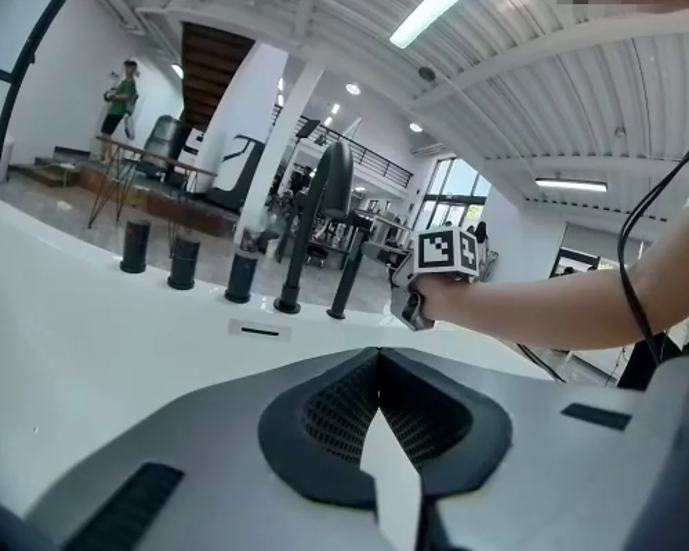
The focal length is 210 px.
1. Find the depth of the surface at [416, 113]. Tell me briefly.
Its depth is about 2.50m.
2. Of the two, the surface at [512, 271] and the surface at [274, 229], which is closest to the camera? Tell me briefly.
Going with the surface at [274, 229].
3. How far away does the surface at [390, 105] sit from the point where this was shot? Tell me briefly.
I'd say 2.60m.
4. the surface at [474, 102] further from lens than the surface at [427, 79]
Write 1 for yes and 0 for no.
1
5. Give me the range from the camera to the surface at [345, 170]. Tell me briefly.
0.19m, roughly.
